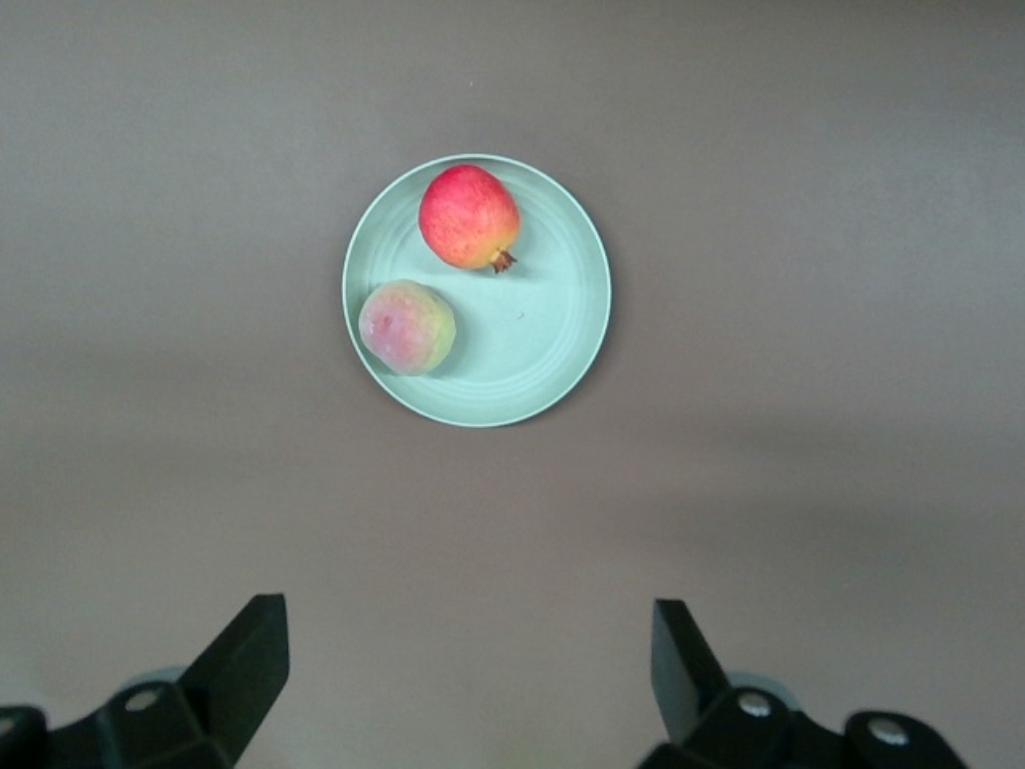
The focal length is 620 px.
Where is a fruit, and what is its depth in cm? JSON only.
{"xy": [468, 209], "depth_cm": 45.6}
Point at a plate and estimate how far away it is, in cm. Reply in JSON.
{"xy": [532, 321], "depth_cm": 53.9}
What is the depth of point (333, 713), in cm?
64.0
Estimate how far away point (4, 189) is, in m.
0.563
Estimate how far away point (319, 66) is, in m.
0.521
